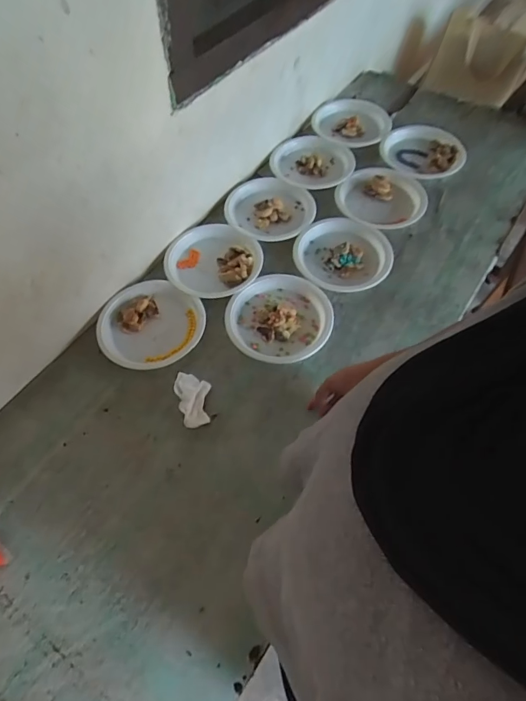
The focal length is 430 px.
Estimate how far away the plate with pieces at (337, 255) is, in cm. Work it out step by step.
Endpoints: (292, 255), (394, 255)
Physical size: about 21.8 cm
Size in the image = 394 - 292 = 102 px
Distance from the camera = focal length * physical size / size in the image = 430 * 21.8 / 102 = 91.9 cm
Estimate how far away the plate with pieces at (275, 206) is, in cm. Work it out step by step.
Endpoints: (223, 209), (316, 209)
Physical size: about 21.8 cm
Size in the image = 316 - 223 = 93 px
Distance from the camera = focal length * physical size / size in the image = 430 * 21.8 / 93 = 100.8 cm
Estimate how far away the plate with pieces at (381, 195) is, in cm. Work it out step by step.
Endpoints: (341, 183), (423, 215)
Physical size: about 21.0 cm
Size in the image = sqrt((423 - 341)^2 + (215 - 183)^2) = 88 px
Distance from the camera = focal length * physical size / size in the image = 430 * 21.0 / 88 = 102.6 cm
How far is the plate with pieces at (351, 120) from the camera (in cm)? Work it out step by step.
Endpoints: (317, 108), (387, 134)
Physical size: about 20.8 cm
Size in the image = sqrt((387 - 317)^2 + (134 - 108)^2) = 75 px
Distance from the camera = focal length * physical size / size in the image = 430 * 20.8 / 75 = 119.3 cm
